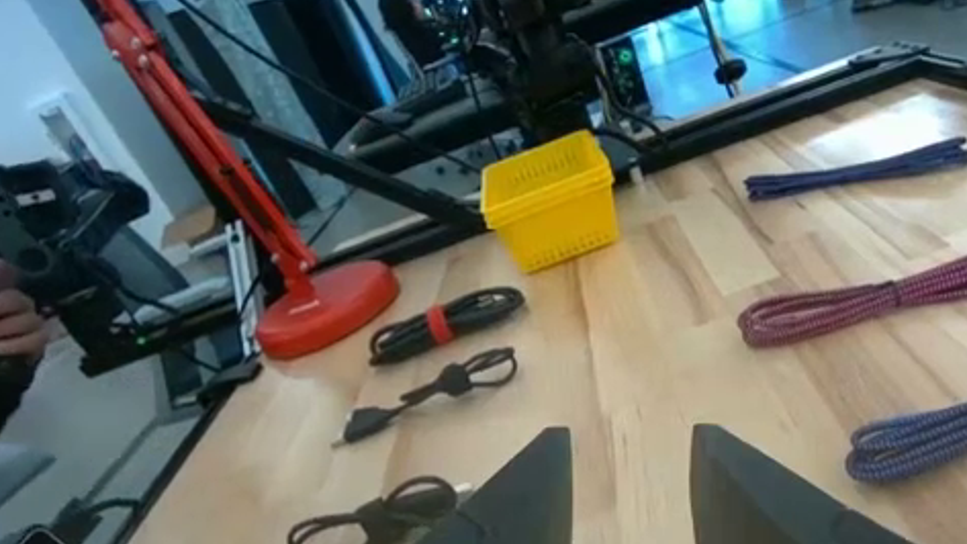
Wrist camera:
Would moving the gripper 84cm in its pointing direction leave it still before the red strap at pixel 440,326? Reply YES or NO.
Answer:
NO.
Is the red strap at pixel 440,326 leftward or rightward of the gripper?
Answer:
Pretty sure it's left.
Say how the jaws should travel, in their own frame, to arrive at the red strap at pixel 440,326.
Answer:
You'd move 11.5cm to the left, 11.7cm down and 39.2cm forward.
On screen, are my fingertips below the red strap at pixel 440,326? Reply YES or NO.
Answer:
YES.
